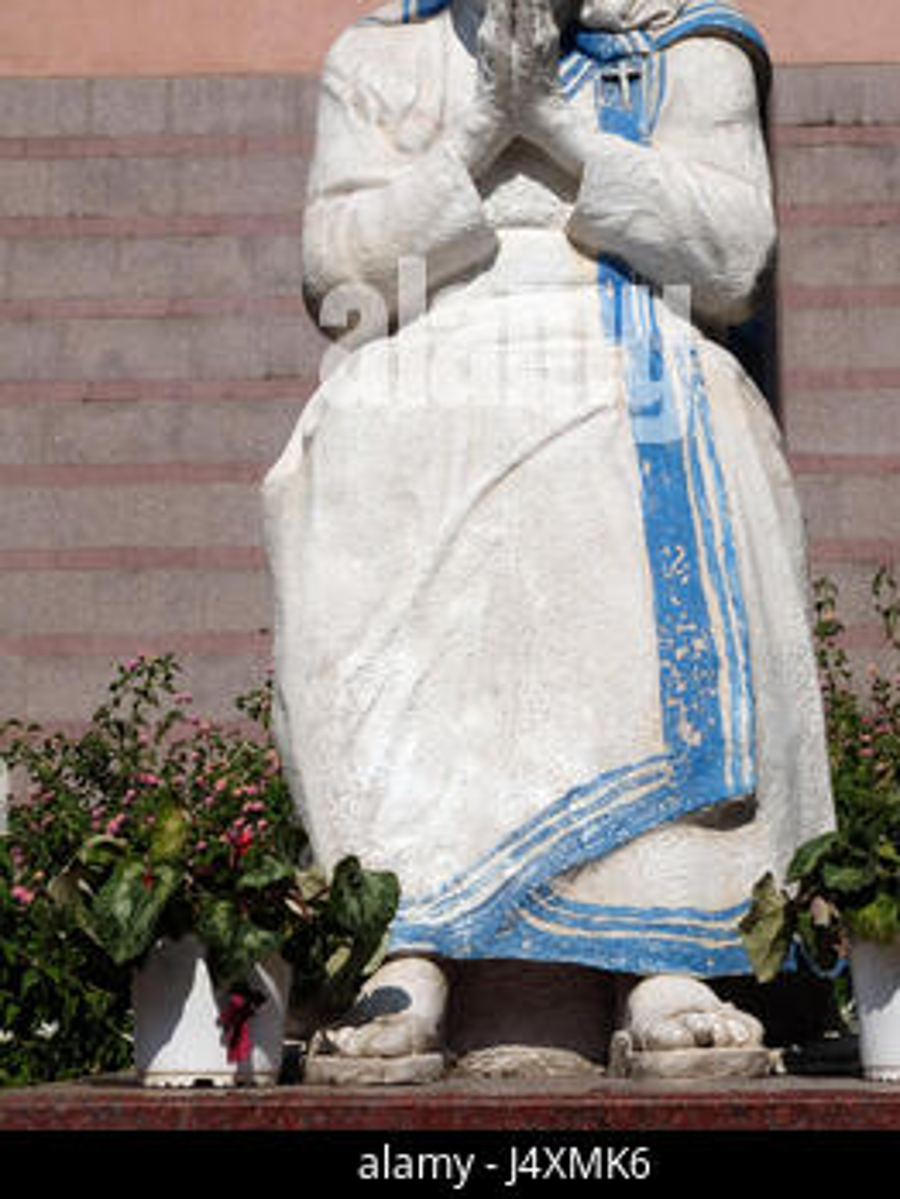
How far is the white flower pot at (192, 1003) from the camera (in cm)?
489.5
